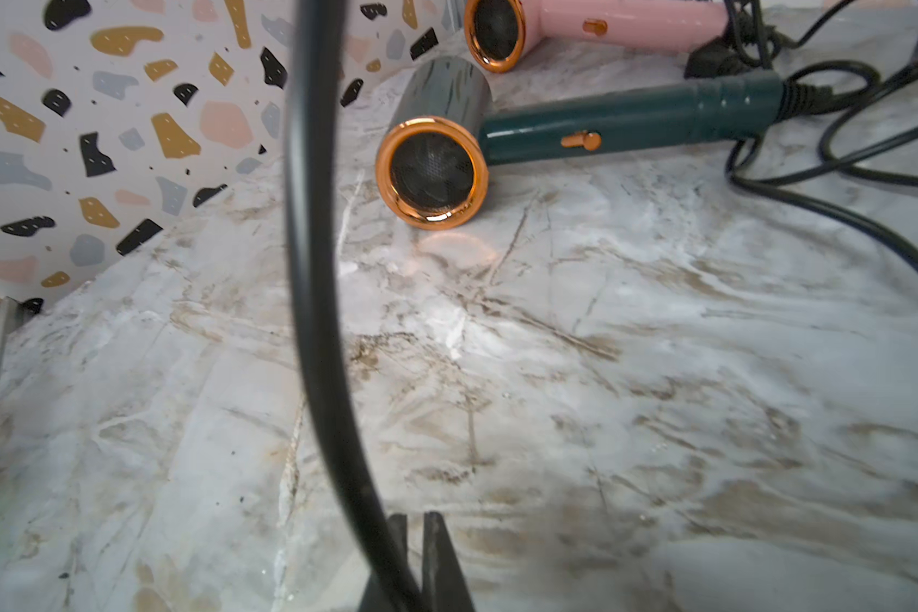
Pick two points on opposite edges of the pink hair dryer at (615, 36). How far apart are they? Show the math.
Physical size: about 22.9 cm
Edge pixels: (466, 36), (718, 36)
Apparent size = 718 - 466 = 252 px
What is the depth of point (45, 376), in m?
0.306
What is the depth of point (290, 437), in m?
0.202
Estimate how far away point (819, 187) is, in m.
0.200
